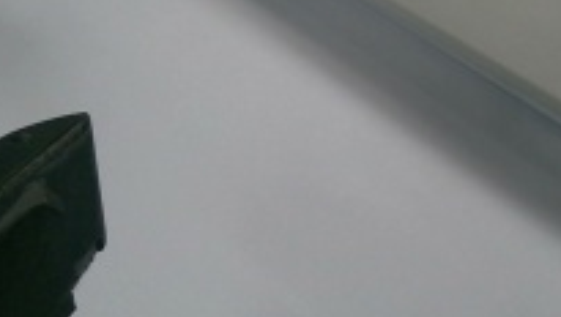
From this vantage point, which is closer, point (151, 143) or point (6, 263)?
point (6, 263)

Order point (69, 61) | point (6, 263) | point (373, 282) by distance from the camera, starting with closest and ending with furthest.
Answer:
point (6, 263), point (373, 282), point (69, 61)

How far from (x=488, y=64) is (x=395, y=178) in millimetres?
70

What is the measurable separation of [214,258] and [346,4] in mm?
152

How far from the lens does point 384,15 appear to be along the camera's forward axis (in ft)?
0.980

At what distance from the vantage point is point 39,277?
7.8 cm

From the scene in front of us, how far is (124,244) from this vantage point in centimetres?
24.9

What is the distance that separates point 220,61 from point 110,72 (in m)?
0.055

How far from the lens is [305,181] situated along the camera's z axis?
0.252 m

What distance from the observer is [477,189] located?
0.778ft

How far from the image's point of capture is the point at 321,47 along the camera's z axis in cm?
29.5

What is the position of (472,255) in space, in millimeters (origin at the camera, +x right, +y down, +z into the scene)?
(72, 36, 222)

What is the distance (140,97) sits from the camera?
293 millimetres

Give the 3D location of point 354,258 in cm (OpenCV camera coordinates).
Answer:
(2.9, 3.8, 23.0)

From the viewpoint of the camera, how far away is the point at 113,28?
0.325 m

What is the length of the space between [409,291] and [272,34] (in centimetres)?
15.1

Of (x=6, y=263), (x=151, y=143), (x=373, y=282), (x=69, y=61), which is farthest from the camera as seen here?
(x=69, y=61)

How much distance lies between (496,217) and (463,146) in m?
0.035

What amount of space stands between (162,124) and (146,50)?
2.03 inches

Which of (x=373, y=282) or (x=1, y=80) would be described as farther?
(x=1, y=80)

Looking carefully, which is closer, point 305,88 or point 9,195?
point 9,195

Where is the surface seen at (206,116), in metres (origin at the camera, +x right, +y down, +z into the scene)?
(-0.033, -0.020, 0.281)

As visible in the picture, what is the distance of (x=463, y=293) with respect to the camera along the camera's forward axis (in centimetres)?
21.5
